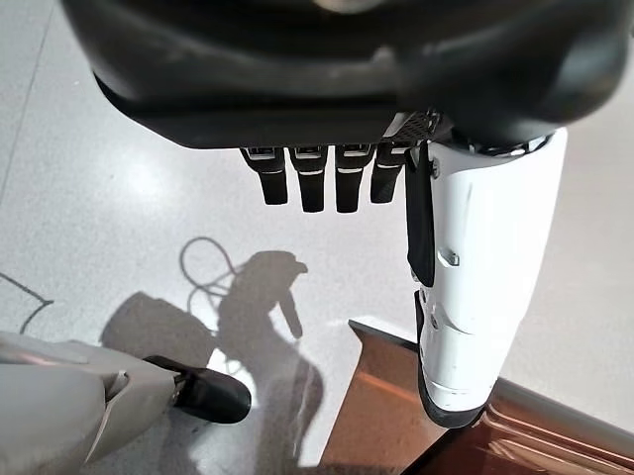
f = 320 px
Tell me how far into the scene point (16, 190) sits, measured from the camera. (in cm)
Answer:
approximately 54 centimetres
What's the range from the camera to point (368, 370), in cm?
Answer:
approximately 59 centimetres
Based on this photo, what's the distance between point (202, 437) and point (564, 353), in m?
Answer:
approximately 0.74 metres
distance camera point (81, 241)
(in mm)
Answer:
approximately 537 millimetres
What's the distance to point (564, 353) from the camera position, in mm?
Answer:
approximately 698 millimetres
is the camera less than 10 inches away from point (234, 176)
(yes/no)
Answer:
no
